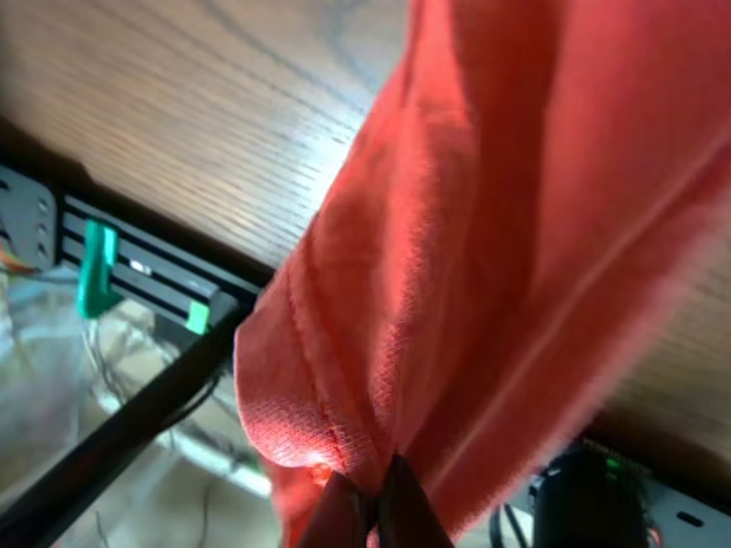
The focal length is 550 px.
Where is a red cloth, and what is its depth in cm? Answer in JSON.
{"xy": [568, 242], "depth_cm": 28.2}
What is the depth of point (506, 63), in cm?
26.5
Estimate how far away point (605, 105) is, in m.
0.262
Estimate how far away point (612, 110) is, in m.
0.262
